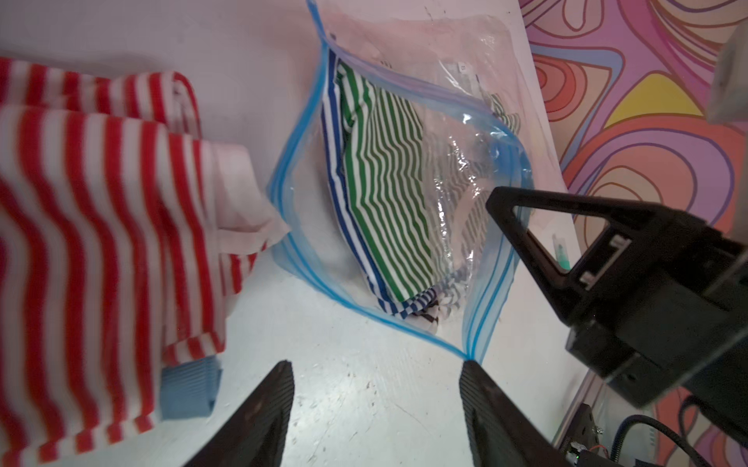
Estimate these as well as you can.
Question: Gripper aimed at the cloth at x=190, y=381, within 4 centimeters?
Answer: no

